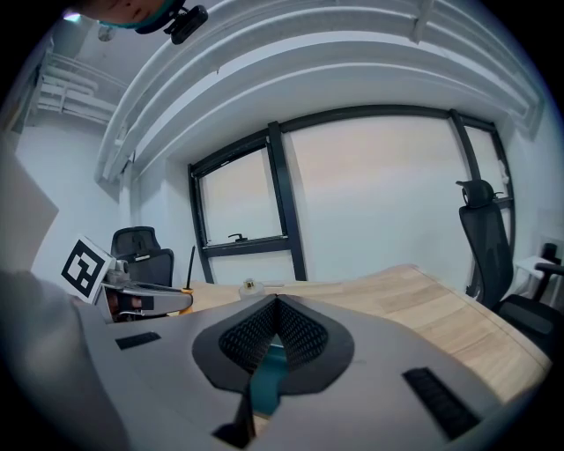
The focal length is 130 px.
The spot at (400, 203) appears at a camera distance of 71.1 cm.
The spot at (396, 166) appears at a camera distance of 69.6 cm.
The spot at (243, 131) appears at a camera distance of 86.3 cm.
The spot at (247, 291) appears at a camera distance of 29.9 cm.
